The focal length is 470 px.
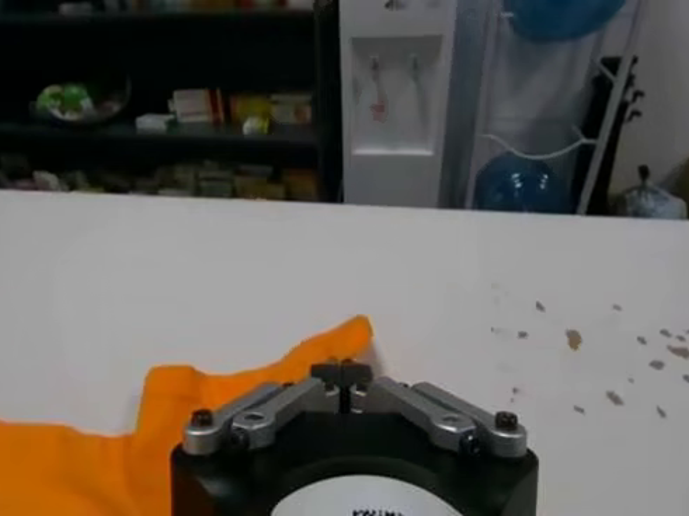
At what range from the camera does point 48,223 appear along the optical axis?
414 millimetres

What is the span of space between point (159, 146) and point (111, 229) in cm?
156.0

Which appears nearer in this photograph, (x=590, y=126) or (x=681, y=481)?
(x=681, y=481)

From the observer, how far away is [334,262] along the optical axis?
351mm

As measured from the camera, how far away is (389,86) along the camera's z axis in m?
1.279

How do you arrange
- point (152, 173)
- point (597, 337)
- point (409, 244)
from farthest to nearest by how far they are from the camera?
point (152, 173), point (409, 244), point (597, 337)

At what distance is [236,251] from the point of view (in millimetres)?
366

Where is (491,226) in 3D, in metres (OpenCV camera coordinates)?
(0.120, -0.026, 0.387)

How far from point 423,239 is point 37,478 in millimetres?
291

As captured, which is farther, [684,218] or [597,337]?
[684,218]

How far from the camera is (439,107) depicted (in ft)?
4.238

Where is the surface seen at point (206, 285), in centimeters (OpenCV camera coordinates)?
(-10.0, 2.0, 33.2)

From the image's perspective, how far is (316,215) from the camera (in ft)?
1.350

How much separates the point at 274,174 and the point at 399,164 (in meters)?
0.587

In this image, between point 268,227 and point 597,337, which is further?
point 268,227

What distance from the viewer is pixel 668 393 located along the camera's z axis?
0.249 metres

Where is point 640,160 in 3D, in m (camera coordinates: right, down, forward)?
(0.984, -0.325, 1.603)

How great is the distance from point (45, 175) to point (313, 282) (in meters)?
1.977

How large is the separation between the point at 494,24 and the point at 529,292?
44.15 inches

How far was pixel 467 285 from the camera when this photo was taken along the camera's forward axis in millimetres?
325

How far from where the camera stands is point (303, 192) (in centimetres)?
173.6

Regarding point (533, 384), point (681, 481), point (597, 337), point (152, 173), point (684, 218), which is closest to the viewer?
point (681, 481)

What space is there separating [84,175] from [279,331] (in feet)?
6.357
